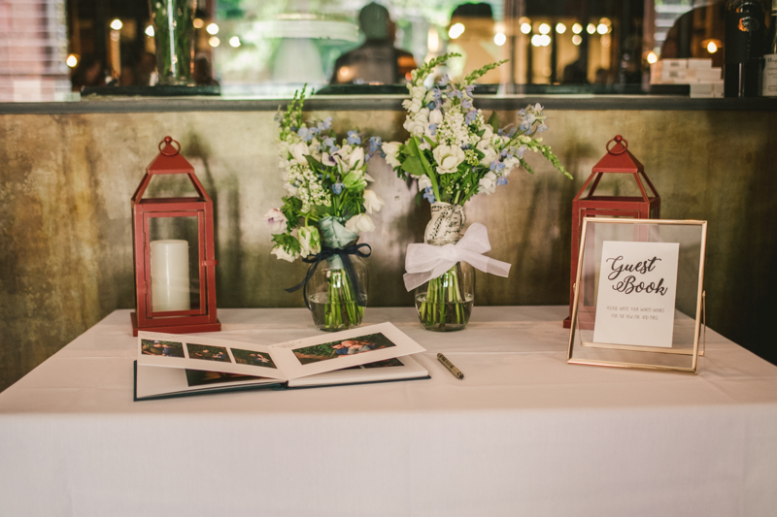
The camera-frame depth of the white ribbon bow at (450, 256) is 1.4 m.
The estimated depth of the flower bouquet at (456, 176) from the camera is 1.3 m.
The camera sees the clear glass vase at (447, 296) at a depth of 1.4 m.
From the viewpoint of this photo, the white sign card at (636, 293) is 1.2 m away.
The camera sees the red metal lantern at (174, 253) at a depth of 1.4 m.
